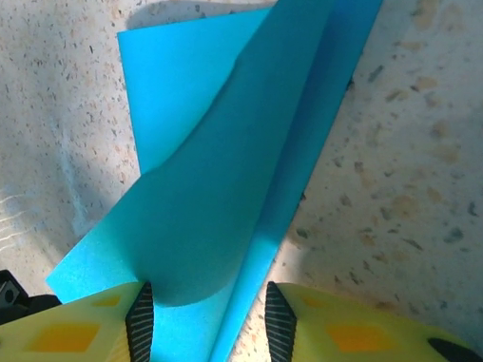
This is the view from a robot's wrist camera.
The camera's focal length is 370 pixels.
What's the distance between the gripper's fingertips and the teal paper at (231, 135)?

4.5 cm.

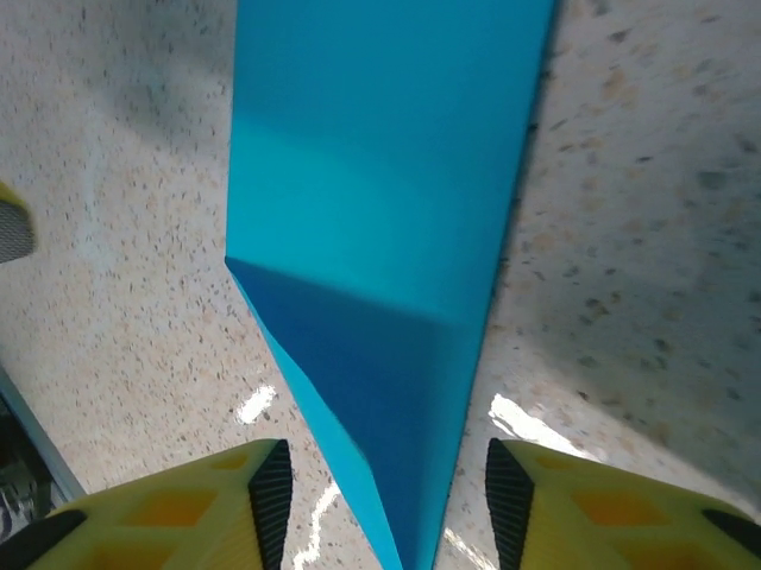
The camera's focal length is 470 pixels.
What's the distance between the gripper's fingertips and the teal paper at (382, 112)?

8.6 cm.

